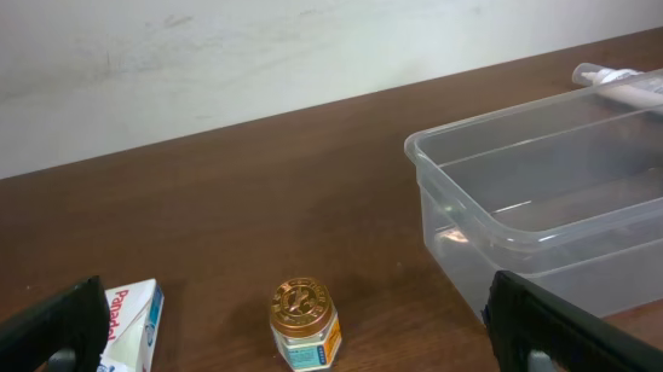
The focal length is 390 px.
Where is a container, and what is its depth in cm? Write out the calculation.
Pixel: (304, 313)
Opposite edges: (273, 330), (337, 318)
Span in pixels = sqrt((337 - 273)^2 + (330 - 318)^2) = 65 px
True span: about 4.0 cm
Distance from the camera = focal length * true span / span in pixels = 390 * 4.0 / 65 = 24.0 cm
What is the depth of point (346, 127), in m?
0.55
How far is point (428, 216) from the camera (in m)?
0.30
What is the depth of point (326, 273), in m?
0.33
